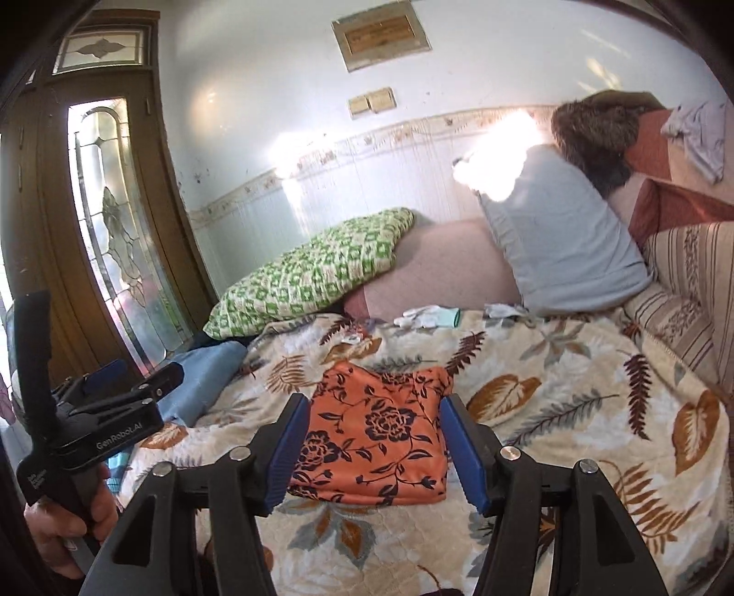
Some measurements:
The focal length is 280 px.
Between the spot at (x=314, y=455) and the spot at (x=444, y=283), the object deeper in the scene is the spot at (x=444, y=283).
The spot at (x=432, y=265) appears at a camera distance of 29.0 inches.
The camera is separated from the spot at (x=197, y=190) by 45.5 inches.
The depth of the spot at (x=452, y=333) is 25.5 inches.
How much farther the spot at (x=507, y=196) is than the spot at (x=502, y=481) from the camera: 21.1 inches.
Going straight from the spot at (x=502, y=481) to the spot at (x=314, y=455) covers 13.3 inches.
